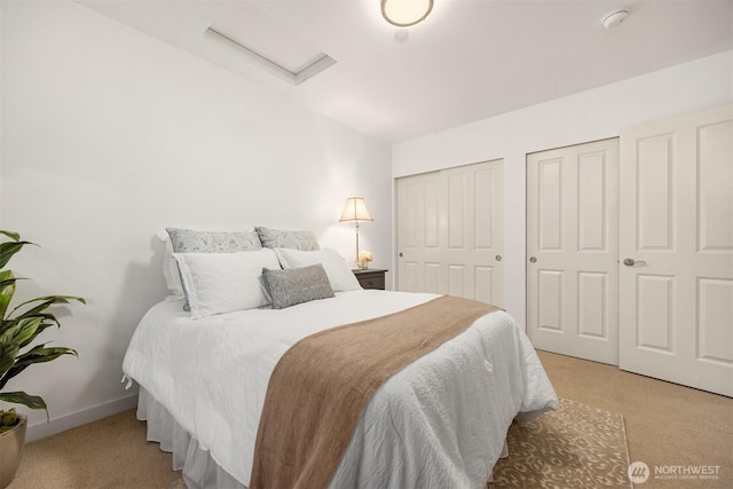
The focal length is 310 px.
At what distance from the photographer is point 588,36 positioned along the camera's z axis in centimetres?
211

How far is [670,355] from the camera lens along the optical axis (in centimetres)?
241

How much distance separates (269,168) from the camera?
2.87m

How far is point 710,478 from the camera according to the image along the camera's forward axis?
1.43 metres

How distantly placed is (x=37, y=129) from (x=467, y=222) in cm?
366

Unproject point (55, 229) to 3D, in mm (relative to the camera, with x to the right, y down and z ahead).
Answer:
(-1786, -86, 1772)

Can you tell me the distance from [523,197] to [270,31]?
2.76m

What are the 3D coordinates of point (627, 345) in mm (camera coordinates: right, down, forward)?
(2207, 854, 2613)

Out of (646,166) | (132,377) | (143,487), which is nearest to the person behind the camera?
(143,487)

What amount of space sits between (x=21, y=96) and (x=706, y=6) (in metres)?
4.01

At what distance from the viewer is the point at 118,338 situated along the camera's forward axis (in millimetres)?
2004

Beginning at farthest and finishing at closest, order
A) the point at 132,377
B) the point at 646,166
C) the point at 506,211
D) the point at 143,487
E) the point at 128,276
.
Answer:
the point at 506,211 → the point at 646,166 → the point at 128,276 → the point at 132,377 → the point at 143,487

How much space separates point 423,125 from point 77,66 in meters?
3.04

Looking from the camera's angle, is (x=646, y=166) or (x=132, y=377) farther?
(x=646, y=166)

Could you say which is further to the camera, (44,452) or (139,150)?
(139,150)

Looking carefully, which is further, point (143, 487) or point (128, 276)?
point (128, 276)

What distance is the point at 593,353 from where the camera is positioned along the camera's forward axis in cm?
288

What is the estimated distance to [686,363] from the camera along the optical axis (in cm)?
234

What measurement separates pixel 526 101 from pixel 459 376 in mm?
3014

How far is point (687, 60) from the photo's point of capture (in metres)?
2.41

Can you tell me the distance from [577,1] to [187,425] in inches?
119

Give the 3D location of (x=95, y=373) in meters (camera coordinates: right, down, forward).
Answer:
(-1.68, 0.80, 1.92)

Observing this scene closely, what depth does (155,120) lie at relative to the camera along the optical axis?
7.08 ft
